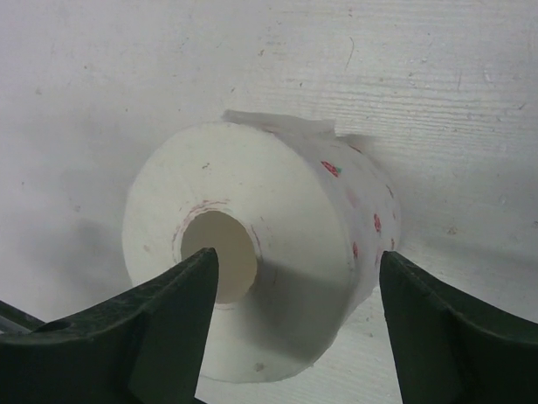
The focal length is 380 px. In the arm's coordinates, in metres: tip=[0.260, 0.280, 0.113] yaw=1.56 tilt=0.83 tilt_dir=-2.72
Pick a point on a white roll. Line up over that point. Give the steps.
White roll: at (252, 188)
Going straight down, the gripper lands at: (297, 255)
Error right in the image ≈ -0.015 m
Error up in the image ≈ 0.026 m
Image right, in the arm's axes = (cos(yaw), sin(yaw)) = (cos(1.56), sin(1.56)) = (0.011, 1.000)
Image up, in the arm's axes = (-sin(yaw), cos(yaw)) = (-1.000, 0.011)
Move = error right * image right + error up * image up = -0.015 * (0.011, 1.000) + 0.026 * (-1.000, 0.011) = (-0.026, -0.015) m
New position = tip + move = (0.260, 0.280) + (-0.026, -0.015) = (0.234, 0.265) m
Distance to move = sqrt((-0.026)^2 + (-0.015)^2) = 0.030 m
Lined up to begin with (within 0.02 m)? 0.030 >= 0.02, so no
